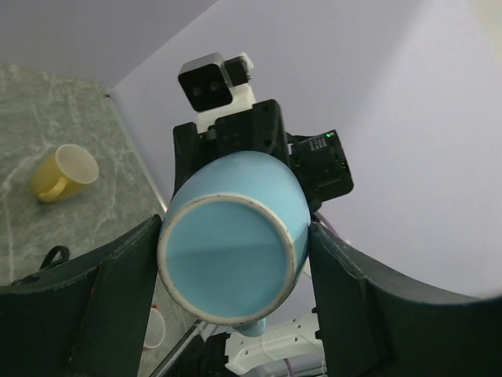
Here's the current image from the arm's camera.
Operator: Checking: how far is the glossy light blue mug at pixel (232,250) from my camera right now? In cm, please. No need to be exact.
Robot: 12 centimeters
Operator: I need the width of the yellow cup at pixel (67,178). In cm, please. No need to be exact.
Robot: 8 centimeters
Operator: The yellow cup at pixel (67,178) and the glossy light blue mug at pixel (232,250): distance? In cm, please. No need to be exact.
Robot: 50 centimeters
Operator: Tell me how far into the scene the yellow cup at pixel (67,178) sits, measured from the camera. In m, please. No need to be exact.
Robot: 0.51 meters
